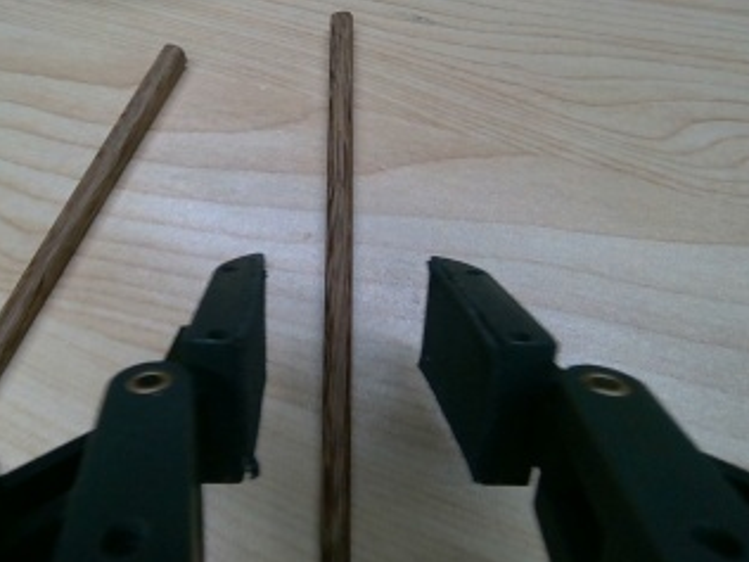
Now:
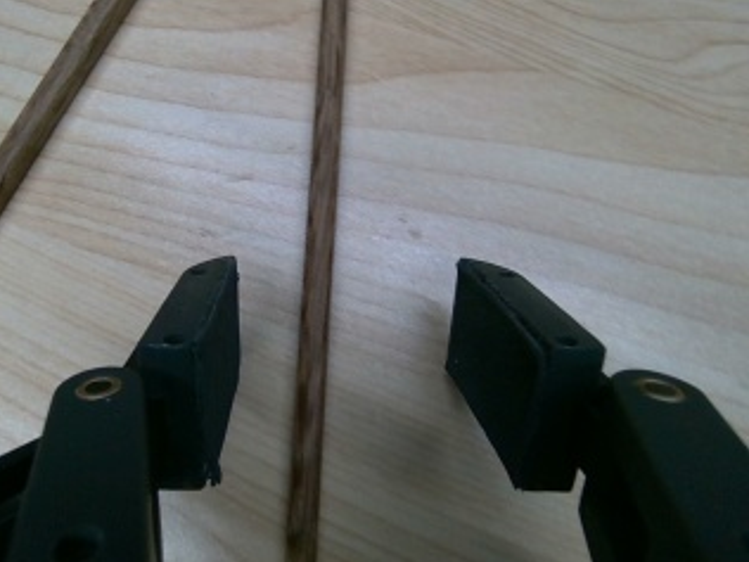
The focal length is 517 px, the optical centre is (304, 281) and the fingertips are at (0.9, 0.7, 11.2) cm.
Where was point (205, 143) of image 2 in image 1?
[227, 235]
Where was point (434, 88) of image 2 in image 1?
[438, 175]
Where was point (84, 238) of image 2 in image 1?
[116, 330]
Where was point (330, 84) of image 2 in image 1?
[340, 176]
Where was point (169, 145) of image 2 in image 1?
[194, 239]
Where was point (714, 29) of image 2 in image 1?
[695, 108]
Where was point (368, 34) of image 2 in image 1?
[373, 128]
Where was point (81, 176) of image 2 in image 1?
[113, 271]
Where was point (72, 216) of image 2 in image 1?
[105, 310]
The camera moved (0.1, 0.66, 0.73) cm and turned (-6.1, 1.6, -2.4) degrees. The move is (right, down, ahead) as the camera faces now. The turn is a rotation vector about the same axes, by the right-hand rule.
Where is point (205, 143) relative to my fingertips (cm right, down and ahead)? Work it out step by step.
Same point in image 1: (227, 235)
Lens distortion: small
Without the rotation = (227, 235) rotated by (6.1, -1.6, 2.4) degrees = (214, 175)
Parallax in y = 175 - 143 = 32 px
Pixels from centre = 175 - 281 = -106 px
Depth = (focal length * move down - pixels from centre * move ahead) / parallax = (517 * 0.66 - (-106) * 0.73) / 32 = (341.22 - (-77.38)) / 32 = 418.6 / 32 = 13.1 cm
Right of the camera = (x - centre x) * depth / focal length = (205 - 304) * 13.1 / 517 = -2.5 cm
Down from the camera = (y - centre y) * depth / focal length = (143 - 281) * 13.1 / 517 = -3.5 cm
From the fingertips = (right, down, depth) - fingertips = (-2.5, -3.5, 13.1) - (0.9, 0.7, 11.2) = (-3.4, -4.2, 1.9) cm
Would closing now pinch that exact spot? no
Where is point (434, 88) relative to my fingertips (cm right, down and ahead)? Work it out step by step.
Same point in image 1: (438, 175)
Lens distortion: small
Without the rotation = (438, 175) rotated by (6.1, -1.6, 2.4) degrees = (432, 123)
Parallax in y = 123 - 88 = 35 px
Pixels from centre = 123 - 281 = -158 px
Depth = (focal length * move down - pixels from centre * move ahead) / parallax = (517 * 0.66 - (-158) * 0.73) / 35 = (341.22 - (-115.34)) / 35 = 456.56 / 35 = 13.0 cm
Right of the camera = (x - centre x) * depth / focal length = (434 - 304) * 13.0 / 517 = 3.3 cm
Down from the camera = (y - centre y) * depth / focal length = (88 - 281) * 13.0 / 517 = -4.9 cm
From the fingertips = (right, down, depth) - fingertips = (3.3, -4.9, 13.0) - (0.9, 0.7, 11.2) = (2.4, -5.6, 1.8) cm
Would closing now pinch that exact spot? no
